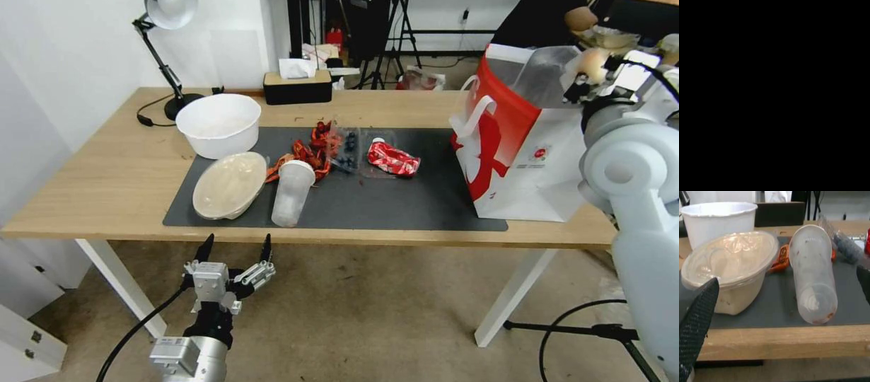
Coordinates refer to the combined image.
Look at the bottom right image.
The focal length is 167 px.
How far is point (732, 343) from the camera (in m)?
0.218
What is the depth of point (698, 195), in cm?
78.4
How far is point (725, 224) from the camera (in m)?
0.417
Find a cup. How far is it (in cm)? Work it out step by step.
Position in the image: (813, 275)
Edge pixels: (793, 276), (832, 272)
Size in pixels = √((832 - 793)² + (276 - 272)²) = 39 px
Physical size ≈ 6.1 cm
Depth = focal length × physical size / size in pixels = 167 × 6.1 / 39 = 26.1 cm
